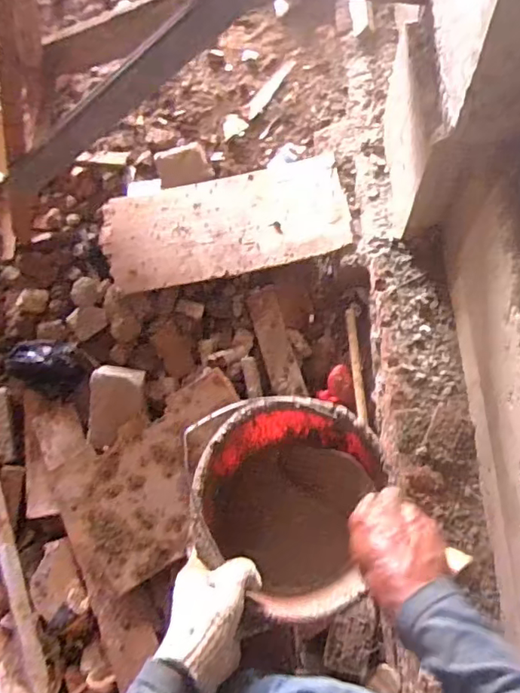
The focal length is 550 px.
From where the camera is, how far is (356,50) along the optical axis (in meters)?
1.676

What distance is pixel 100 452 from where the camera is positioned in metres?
1.364

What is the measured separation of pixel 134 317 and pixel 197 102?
73.0cm

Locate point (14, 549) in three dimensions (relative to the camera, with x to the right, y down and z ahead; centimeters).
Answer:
(-59.4, 49.6, 136.4)

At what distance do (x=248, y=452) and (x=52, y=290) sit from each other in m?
1.145

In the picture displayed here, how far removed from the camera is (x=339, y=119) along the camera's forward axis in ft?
5.320

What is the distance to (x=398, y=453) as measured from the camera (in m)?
1.170

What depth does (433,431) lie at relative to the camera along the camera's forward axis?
114.2 cm

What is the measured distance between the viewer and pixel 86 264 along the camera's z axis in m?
1.631

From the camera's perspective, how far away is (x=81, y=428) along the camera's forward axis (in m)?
1.540

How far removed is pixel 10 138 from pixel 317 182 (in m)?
0.812

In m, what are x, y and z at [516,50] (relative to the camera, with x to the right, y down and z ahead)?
(0.399, -0.459, 0.848)

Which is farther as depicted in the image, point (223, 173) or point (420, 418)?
point (223, 173)

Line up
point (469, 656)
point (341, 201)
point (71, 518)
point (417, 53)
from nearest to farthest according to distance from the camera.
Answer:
point (469, 656)
point (417, 53)
point (71, 518)
point (341, 201)

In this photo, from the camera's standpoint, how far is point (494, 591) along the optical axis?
1012 millimetres

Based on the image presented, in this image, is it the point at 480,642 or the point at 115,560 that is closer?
the point at 480,642

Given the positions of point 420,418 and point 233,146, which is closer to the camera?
point 420,418

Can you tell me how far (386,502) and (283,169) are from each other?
1229 millimetres

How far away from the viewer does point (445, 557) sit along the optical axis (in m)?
0.503

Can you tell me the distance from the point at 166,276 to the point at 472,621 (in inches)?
48.32

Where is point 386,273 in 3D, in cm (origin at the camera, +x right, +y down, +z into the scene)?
(31.0, -17.5, 132.6)

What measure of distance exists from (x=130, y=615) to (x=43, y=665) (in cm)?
22.3

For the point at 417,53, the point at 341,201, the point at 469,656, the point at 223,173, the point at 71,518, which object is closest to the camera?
the point at 469,656
